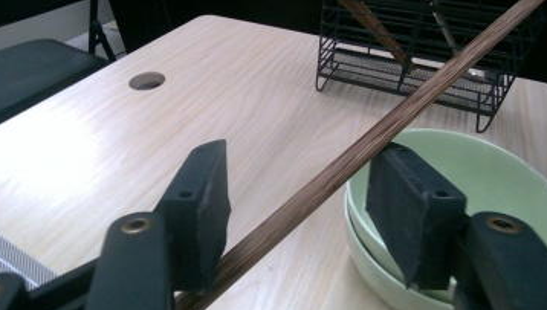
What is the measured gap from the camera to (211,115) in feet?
1.307

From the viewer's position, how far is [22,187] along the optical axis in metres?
0.312

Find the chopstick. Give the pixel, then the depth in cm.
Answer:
(370, 145), 8.6 cm

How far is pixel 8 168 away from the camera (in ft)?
1.084

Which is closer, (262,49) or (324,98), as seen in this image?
(324,98)

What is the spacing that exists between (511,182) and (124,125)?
373mm

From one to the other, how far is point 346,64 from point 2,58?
1060 millimetres

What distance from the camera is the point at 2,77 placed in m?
0.892

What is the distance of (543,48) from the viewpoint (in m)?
1.073

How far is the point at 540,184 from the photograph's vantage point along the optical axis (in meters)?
0.206

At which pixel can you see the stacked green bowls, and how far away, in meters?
[508, 191], 0.225 meters

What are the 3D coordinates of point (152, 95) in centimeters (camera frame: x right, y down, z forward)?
(-16.0, -7.8, 42.9)

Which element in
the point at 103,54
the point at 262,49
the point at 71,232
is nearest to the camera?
the point at 71,232

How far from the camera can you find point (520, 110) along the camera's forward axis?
41.3 cm

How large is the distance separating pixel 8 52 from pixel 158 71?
2.851 feet

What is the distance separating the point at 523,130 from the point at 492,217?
0.408 meters

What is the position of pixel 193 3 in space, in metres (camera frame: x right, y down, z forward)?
(-0.352, -0.663, 1.420)

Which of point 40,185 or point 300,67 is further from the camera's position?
point 300,67

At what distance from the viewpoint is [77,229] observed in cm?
27.9
